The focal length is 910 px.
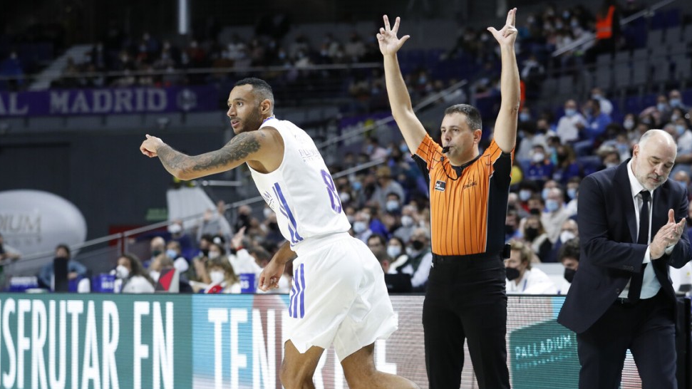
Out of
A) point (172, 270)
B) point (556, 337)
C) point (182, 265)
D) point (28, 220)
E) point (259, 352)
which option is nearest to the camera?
point (556, 337)

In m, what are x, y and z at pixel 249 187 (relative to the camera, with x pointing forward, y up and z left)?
(18.42, 0.14, 1.96)

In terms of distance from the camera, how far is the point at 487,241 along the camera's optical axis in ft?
15.7

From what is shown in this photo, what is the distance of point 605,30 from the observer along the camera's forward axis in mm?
19269

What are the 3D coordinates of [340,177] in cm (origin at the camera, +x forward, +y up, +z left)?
(1786, 34, 11)

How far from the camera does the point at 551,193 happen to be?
12.6m

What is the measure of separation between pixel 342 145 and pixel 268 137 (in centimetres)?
1527

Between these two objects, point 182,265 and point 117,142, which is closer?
point 182,265

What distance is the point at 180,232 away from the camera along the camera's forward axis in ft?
54.5

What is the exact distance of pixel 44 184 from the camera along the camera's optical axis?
1048 inches

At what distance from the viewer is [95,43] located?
29.8 meters

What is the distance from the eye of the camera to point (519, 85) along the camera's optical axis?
4.74m

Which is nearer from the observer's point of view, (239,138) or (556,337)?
(239,138)

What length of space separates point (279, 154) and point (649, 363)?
2.11m

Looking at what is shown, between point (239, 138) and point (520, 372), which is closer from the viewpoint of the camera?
point (239, 138)

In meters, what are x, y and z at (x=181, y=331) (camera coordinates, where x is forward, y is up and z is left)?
(7.79, -1.18, 1.42)

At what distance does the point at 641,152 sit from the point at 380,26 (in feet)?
77.3

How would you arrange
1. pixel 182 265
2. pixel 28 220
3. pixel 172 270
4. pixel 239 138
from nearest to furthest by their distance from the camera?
pixel 239 138 → pixel 172 270 → pixel 182 265 → pixel 28 220

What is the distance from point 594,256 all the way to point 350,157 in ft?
46.1

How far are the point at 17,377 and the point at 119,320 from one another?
1945mm

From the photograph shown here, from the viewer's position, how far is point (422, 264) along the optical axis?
1145cm

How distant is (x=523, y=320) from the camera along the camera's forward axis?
5.88m

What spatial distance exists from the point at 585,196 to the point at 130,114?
838 inches
